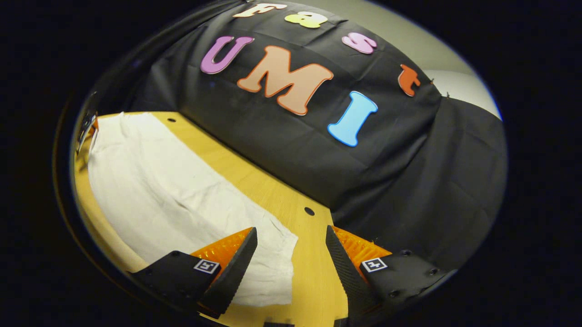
Looking at the spot at <179, 165> and the spot at <270, 76>, what sits nearer the lens is the spot at <179, 165>.
Of the spot at <191, 208> and the spot at <309, 173>, the one sitting further away is the spot at <309, 173>.
The range from the camera to the spot at <323, 63> is 0.519 m.
Measured point to point, the spot at <270, 76> and the spot at <274, 126> are 0.281 m apart.
Along the camera's viewing axis, the spot at <274, 126> is 0.648 m out.
